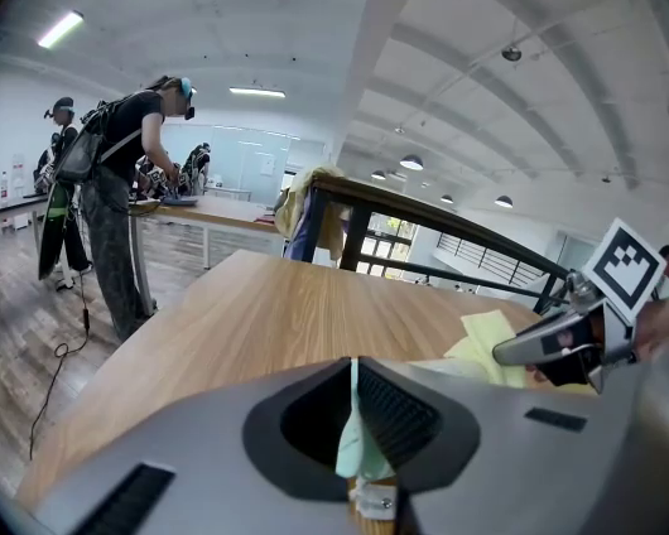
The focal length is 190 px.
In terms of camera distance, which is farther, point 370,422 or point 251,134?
point 251,134

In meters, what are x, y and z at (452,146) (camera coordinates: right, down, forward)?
(3.063, -3.199, 3.920)

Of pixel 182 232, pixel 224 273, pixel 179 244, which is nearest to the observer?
pixel 224 273

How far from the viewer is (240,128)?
3865 millimetres

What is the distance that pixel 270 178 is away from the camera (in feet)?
14.177

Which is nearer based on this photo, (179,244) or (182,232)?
(179,244)

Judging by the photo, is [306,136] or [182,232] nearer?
[182,232]

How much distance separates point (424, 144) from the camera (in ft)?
13.327

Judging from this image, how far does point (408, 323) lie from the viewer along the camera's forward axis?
34.3 cm

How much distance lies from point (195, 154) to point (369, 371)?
3909 millimetres

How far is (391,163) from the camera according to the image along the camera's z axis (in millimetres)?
5538

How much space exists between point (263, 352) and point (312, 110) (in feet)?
16.642

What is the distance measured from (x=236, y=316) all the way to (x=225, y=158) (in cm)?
530.5

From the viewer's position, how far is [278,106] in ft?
11.683

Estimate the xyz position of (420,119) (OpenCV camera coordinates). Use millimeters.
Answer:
(1895, -3369, 3341)

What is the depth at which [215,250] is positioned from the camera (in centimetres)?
242.5

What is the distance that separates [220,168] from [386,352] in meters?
5.401

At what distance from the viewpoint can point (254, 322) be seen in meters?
0.258

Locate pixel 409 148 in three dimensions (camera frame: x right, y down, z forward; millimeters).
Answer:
(2165, -3535, 4753)

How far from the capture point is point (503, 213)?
4370 mm

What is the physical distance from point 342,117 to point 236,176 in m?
3.117

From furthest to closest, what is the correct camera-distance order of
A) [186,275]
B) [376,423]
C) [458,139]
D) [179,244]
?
[458,139] > [179,244] > [186,275] > [376,423]

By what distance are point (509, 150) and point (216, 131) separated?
7.235 m
